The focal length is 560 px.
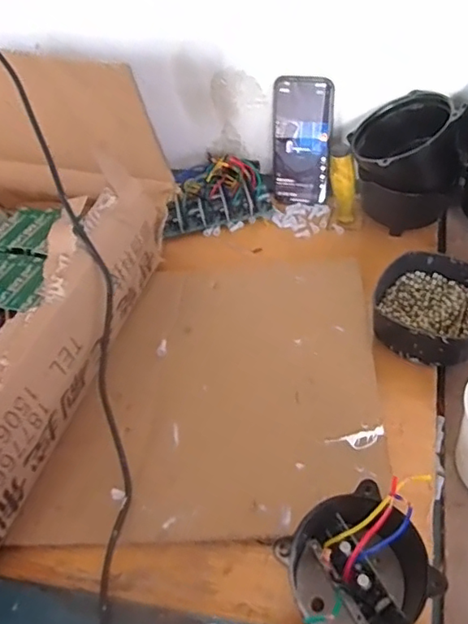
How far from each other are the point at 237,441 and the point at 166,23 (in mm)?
544

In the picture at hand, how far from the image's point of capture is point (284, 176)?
30.65 inches

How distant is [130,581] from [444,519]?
0.874ft

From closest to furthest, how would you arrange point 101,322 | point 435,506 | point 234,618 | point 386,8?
point 234,618 < point 435,506 < point 101,322 < point 386,8

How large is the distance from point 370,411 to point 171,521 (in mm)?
204

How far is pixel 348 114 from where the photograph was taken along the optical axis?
75.0 cm

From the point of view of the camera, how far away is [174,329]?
25.09 inches

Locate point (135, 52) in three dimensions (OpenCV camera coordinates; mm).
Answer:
(-131, -351, 774)

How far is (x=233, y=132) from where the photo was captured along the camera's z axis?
2.685 feet

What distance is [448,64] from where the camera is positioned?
2.303 feet

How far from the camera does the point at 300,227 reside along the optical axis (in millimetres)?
747

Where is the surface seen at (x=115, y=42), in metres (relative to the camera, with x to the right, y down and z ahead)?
(-0.158, -0.366, 0.780)

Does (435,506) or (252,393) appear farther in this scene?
(252,393)

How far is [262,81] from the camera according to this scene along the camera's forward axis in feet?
2.481

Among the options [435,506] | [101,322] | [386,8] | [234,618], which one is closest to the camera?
[234,618]

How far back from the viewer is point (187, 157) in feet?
2.805

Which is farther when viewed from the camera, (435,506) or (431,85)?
(431,85)

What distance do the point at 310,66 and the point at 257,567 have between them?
2.023 feet

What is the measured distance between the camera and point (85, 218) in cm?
55.6

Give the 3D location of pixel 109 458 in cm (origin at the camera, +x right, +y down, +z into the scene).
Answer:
(-11.2, 13.5, 52.6)

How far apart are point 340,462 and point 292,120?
1.538 feet
